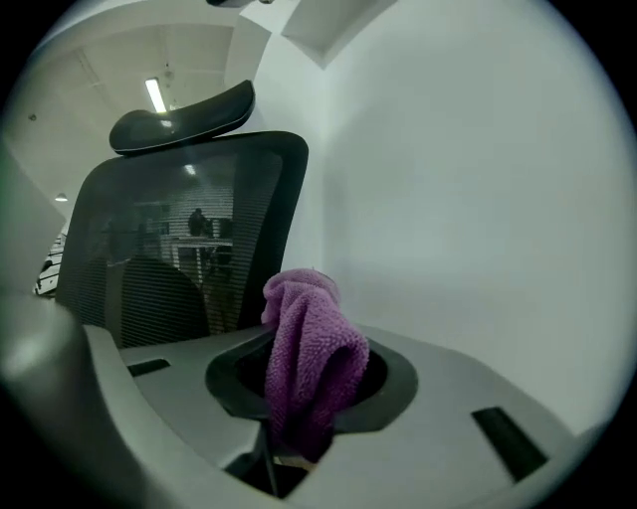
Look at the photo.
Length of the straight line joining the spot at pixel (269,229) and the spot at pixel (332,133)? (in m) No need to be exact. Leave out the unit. 0.29
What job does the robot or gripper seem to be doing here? It seems to be handling a fuzzy purple cloth, either picking it up or putting it down.
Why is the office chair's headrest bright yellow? The headrest isn't yellow; it is black.
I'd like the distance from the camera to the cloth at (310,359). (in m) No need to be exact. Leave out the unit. 0.06
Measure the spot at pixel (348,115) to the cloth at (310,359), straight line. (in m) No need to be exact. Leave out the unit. 0.40
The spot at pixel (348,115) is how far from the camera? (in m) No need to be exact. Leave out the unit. 0.26
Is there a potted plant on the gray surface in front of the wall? No, there is no potted plant on that surface.
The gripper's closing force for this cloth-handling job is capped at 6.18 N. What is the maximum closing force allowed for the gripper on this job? The maximum closing force allowed is 6.18 N.
